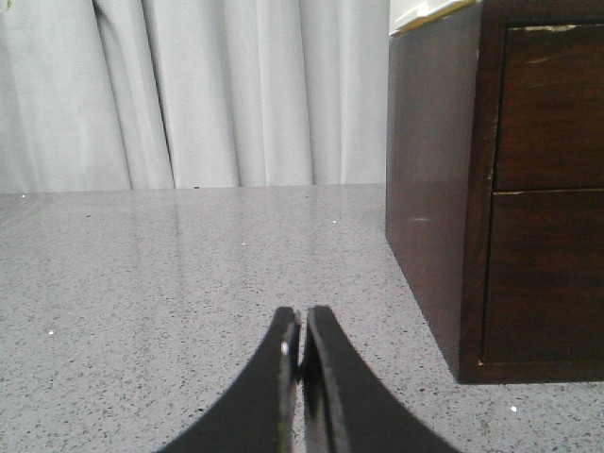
Q1. The glossy dark brown wooden cabinet located at (429, 189) or pixel (268, 169), farther from camera?
A1. pixel (268, 169)

Q2. Next, the distance between pixel (268, 169) and the glossy dark brown wooden cabinet located at (429, 189). Give it in mm. Just the number.
A2. 440

Q3. Tell me the distance between the speckled grey stone countertop located at (190, 284) and pixel (255, 73). Give it in mm. Just the number.
A3. 380

Q4. Which is further into the scene, pixel (461, 39) or the speckled grey stone countertop located at (190, 284)?
A4. speckled grey stone countertop located at (190, 284)

Q5. I need to know which is nearer the camera, pixel (306, 352) or pixel (255, 73).
A5. pixel (306, 352)

Q6. From where this photo was taken, how far away is pixel (171, 379) (mm)? Just the number.
A6. 285

Q7. Determine whether pixel (149, 171) is positioned at a distance of less than 600 mm from the camera. Return a boolean.
A7. false

